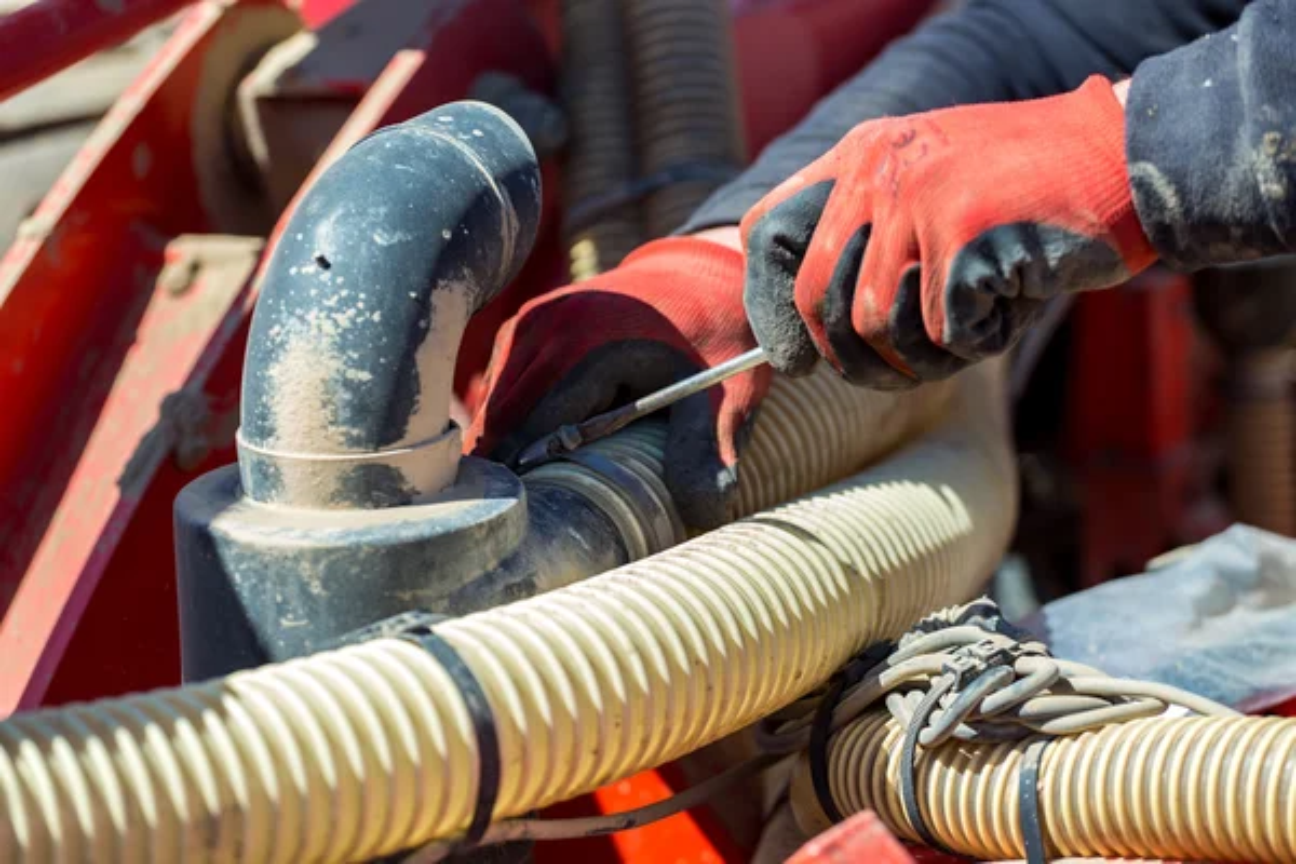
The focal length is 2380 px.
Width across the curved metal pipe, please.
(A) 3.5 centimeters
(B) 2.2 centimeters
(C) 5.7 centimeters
C

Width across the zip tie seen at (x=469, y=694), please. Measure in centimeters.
0.6 centimeters.

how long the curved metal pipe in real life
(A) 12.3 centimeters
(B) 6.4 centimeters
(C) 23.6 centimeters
A

